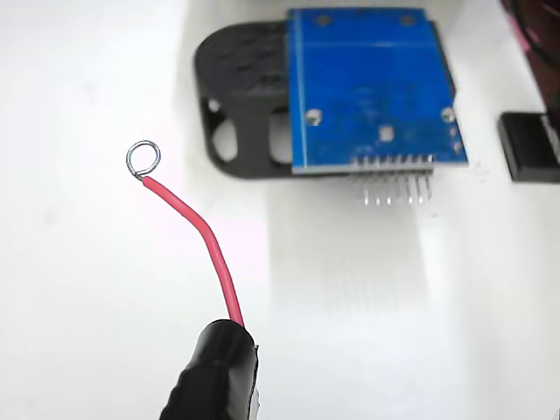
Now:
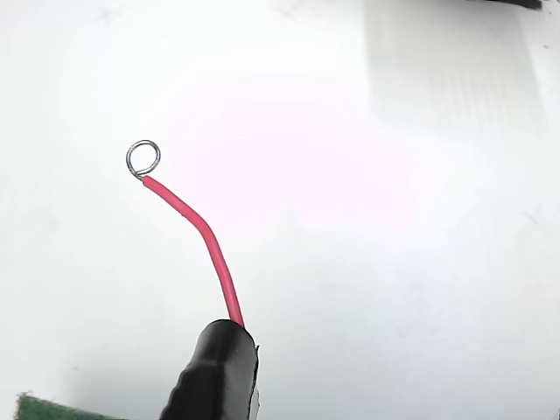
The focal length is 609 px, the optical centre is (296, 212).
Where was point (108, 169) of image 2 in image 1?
[53, 363]
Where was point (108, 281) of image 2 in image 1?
out of view
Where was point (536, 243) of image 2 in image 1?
[412, 393]
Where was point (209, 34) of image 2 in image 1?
[119, 235]
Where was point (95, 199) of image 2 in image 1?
[47, 388]
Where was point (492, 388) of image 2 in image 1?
out of view
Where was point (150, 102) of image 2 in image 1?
[79, 303]
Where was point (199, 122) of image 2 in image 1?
[120, 320]
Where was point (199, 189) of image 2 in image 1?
[126, 378]
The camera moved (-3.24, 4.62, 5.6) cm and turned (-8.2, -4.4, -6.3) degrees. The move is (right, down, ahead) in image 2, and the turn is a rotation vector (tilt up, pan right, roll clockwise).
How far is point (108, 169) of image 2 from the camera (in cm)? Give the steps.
In image 1: (53, 363)
Lens distortion: too large to triangulate
Estimated depth: about 26.8 cm
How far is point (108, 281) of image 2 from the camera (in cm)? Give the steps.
In image 1: out of view, so can't triangulate
Estimated depth: about 24.5 cm
